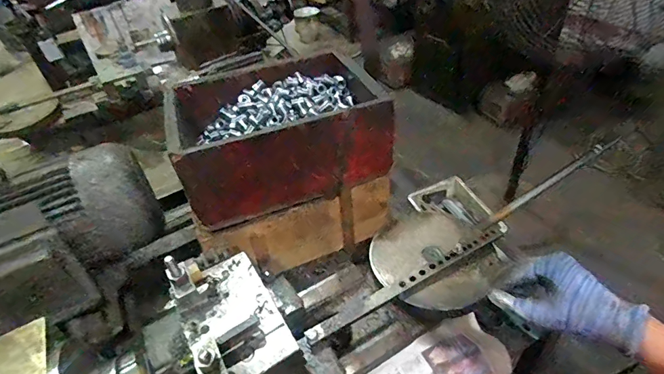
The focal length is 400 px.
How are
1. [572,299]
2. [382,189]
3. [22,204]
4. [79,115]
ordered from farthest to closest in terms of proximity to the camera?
[79,115] > [382,189] > [22,204] > [572,299]

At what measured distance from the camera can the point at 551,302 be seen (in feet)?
1.292

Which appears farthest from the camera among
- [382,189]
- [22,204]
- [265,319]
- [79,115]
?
[79,115]

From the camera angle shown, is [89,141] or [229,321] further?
[89,141]

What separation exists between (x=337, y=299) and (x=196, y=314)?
21.1cm

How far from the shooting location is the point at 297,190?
683mm

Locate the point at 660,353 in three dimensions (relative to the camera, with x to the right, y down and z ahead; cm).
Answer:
(29.5, 14.9, 36.0)

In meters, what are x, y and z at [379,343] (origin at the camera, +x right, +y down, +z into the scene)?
(0.064, 0.212, 0.541)

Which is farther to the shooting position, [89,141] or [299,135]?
[89,141]

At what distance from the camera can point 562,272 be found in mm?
404

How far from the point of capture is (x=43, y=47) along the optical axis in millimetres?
2331

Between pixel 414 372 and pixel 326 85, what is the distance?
0.515m

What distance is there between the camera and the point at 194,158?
592mm

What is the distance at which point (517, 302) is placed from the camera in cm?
40.5

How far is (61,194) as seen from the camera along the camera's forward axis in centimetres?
60.7

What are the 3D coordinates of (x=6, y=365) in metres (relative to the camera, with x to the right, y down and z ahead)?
(-0.319, 0.175, 0.392)

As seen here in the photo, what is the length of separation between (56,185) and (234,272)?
312 millimetres

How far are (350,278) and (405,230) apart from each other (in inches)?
4.86

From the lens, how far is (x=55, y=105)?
3.804 ft

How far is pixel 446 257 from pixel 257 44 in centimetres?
101.1

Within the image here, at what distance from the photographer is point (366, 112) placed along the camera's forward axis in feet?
2.052

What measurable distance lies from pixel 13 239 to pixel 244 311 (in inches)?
14.09

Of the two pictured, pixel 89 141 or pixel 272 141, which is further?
pixel 89 141
